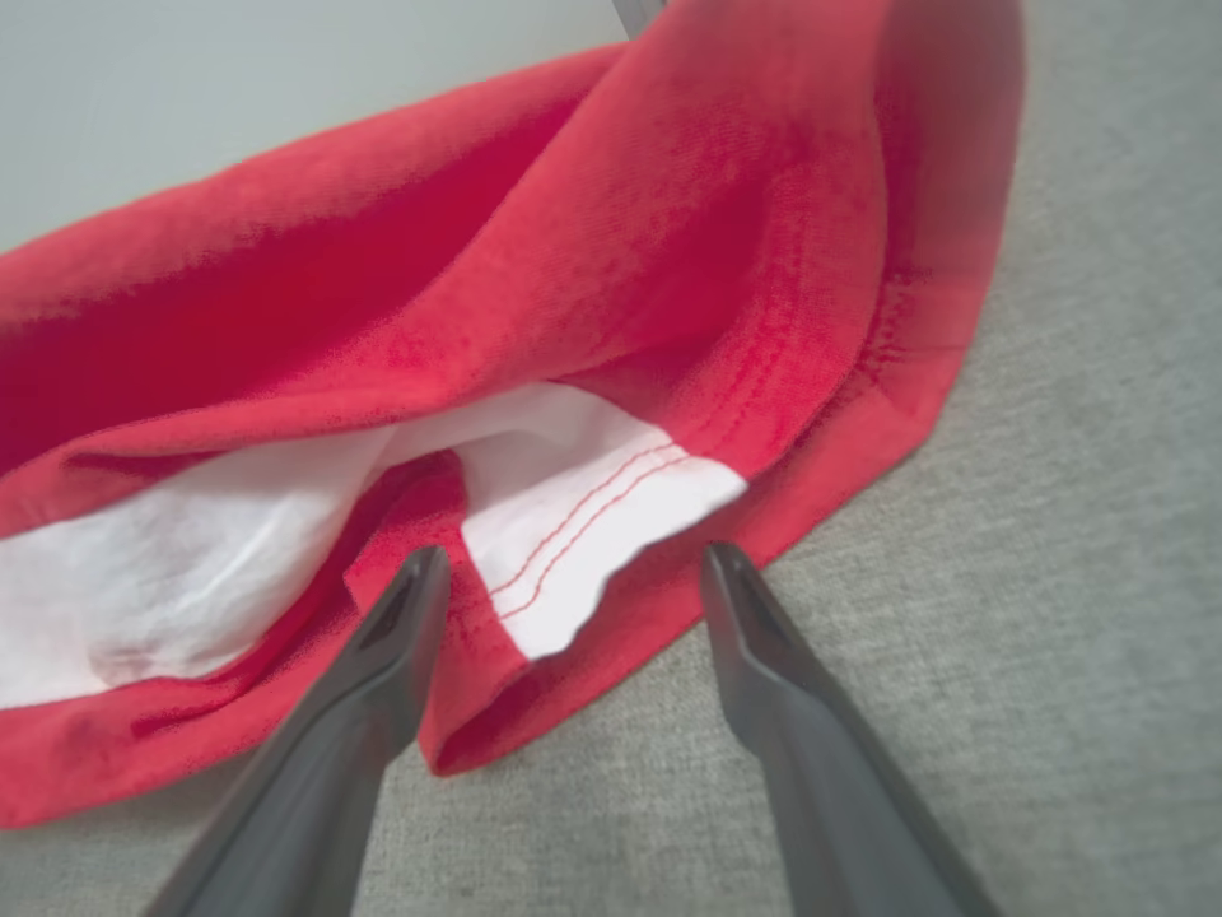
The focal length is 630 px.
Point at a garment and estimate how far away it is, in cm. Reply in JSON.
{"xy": [547, 329], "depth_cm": 10.6}
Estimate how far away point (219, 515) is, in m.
0.118
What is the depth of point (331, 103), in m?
0.515
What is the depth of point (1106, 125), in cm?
11.0
